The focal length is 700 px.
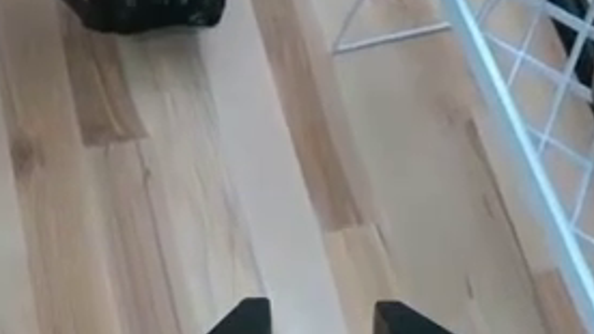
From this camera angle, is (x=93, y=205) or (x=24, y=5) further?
(x=24, y=5)

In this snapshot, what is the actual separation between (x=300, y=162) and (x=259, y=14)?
0.367 ft

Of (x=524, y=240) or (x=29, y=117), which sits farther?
(x=524, y=240)

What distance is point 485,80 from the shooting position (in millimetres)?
325

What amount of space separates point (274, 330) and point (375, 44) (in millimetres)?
214

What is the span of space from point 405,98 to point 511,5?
12.4 centimetres

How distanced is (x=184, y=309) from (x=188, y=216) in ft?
0.18

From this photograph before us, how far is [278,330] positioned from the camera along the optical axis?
40.5cm

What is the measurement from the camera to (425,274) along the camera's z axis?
44.0cm

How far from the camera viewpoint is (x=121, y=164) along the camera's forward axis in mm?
421

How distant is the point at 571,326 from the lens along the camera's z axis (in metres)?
0.45

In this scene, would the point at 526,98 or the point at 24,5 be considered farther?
the point at 526,98

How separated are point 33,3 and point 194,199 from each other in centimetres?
16.8

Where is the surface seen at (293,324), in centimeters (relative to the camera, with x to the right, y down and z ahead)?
(-0.2, 9.3, 40.9)

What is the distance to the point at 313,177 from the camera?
0.45m

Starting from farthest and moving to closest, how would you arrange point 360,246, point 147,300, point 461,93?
1. point 461,93
2. point 360,246
3. point 147,300

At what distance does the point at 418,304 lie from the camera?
43.2cm

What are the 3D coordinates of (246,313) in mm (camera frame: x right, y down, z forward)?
(-7, 21, 99)

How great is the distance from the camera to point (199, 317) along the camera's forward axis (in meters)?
0.40

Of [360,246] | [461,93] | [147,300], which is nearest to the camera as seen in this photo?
[147,300]

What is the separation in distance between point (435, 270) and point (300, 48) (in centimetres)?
17.3

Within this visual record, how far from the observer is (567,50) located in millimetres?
536

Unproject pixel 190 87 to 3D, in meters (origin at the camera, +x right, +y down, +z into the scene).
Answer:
(-0.070, -0.051, 0.452)
